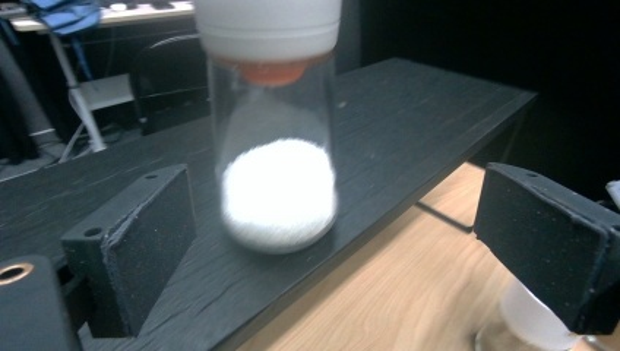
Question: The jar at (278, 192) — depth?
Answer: about 129 mm

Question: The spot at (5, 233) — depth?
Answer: about 163 mm

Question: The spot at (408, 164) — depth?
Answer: about 216 mm

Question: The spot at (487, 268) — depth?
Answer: about 396 mm

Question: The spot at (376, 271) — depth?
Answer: about 385 mm

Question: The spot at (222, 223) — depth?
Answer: about 170 mm

